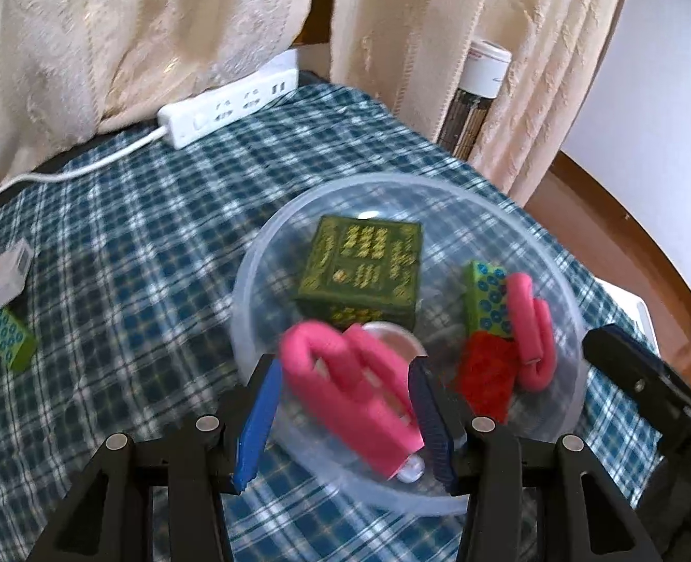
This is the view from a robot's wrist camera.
**Check whether the distance from the camera to pixel [370, 104] exceeds 0.62 metres. True or false?**
False.

**Report the point-to-point distance between pixel [103, 130] and pixel [82, 411]. Answer in m. Roughly is fine.**
The real-world distance between pixel [103, 130] and pixel [82, 411] is approximately 0.31 metres.

**In this photo, does pixel [109, 335] lie less than 0.082 metres from the point the shot was taken from? True or false?**
False.

**Report the depth value at pixel [82, 411]. Answer in m. Roughly is fine.**
From where the picture was taken, pixel [82, 411] is about 0.13 metres away.

**Of the two, pixel [416, 234] and pixel [346, 15], which is closest to the camera?**
For pixel [416, 234] versus pixel [346, 15], closer to the camera is pixel [416, 234].

**What's the range from the camera to pixel [263, 200]? Answer in m. Roughly is fine.**
The distance from the camera to pixel [263, 200] is 0.24 metres.

**From the camera, how far is pixel [103, 130]? Answer in m. Roughly is fine.**
The camera is separated from pixel [103, 130] by 0.26 metres.

